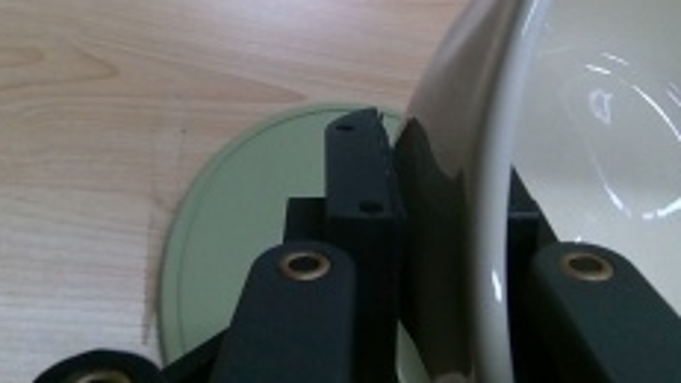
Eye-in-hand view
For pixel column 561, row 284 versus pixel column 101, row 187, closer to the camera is pixel column 561, row 284.
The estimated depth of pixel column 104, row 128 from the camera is 21.7 cm.
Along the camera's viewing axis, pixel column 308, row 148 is 23.9 cm out.
